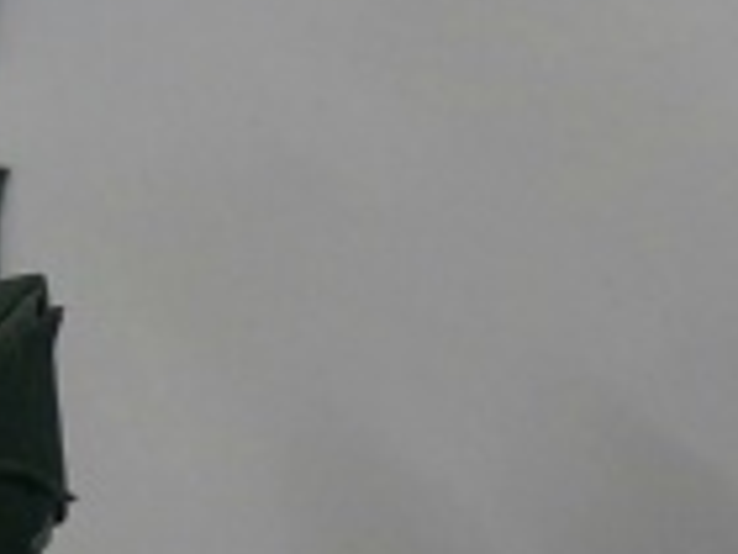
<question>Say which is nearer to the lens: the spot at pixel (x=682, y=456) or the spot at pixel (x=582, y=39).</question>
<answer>the spot at pixel (x=682, y=456)</answer>
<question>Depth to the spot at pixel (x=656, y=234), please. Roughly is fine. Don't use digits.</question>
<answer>twenty centimetres</answer>
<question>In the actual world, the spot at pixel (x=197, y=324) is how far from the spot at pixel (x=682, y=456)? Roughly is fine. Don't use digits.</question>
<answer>eight centimetres</answer>
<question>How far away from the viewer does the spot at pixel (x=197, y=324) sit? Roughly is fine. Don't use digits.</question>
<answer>twenty centimetres</answer>
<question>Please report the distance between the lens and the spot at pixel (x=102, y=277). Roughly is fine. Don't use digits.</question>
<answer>twenty centimetres</answer>
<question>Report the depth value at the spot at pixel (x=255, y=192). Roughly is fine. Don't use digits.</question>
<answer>twenty-one centimetres</answer>
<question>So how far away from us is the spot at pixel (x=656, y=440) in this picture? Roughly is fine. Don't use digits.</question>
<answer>eighteen centimetres</answer>
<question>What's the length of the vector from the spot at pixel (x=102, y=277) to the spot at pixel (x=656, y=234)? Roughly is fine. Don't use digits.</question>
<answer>ten centimetres</answer>
